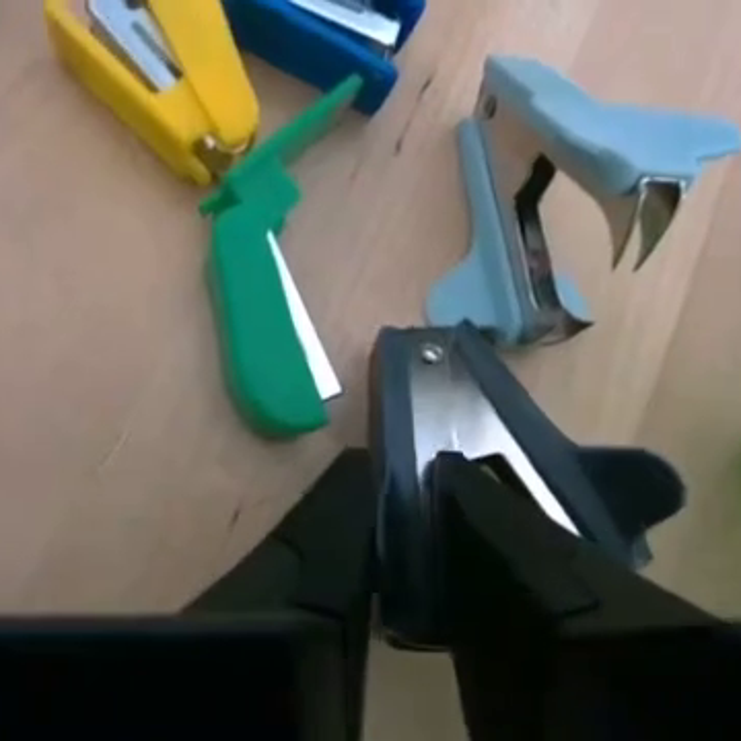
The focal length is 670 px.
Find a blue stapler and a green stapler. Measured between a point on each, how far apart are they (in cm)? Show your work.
Blue stapler: pixel (330, 31), depth ≈ 12.1 cm
Green stapler: pixel (266, 309), depth ≈ 11.0 cm
Gap in the image plane ≈ 5.3 cm
Depth gap = 12.1 - 11.0 = 1.1 cm
Distance = √(gap in the image plane² + depth gap²) = √(5.3² + 1.1²) = 5.4 cm
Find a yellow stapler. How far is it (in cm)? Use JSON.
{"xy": [153, 75], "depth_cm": 11.1}
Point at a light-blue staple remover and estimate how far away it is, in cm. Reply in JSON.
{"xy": [595, 136], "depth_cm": 10.3}
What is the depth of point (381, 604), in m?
0.091
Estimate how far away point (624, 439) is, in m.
0.140
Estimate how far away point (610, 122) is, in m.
0.106
